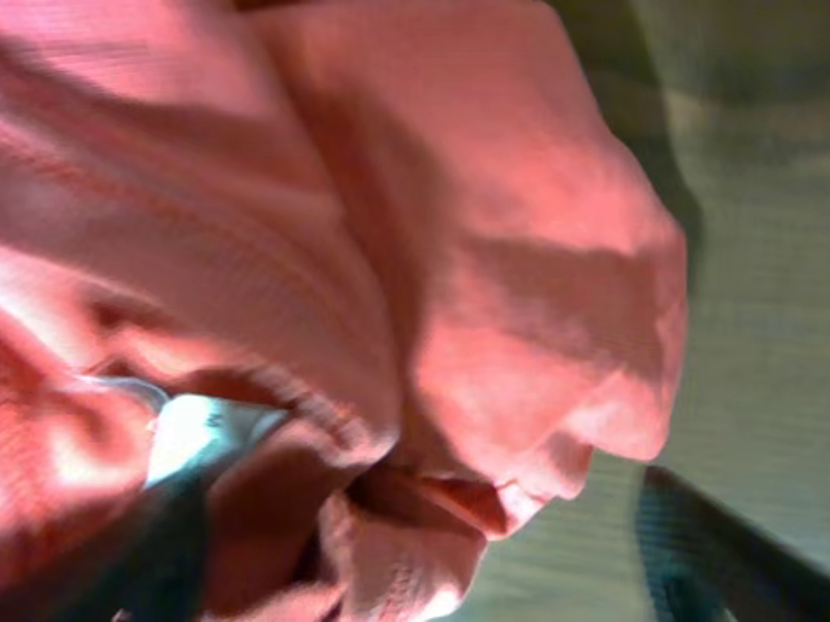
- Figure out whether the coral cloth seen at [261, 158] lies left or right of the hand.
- Pretty sure it's left.
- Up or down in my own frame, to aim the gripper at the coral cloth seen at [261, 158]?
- Move up.
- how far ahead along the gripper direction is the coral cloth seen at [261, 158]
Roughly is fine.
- Looks like 0.04 metres.
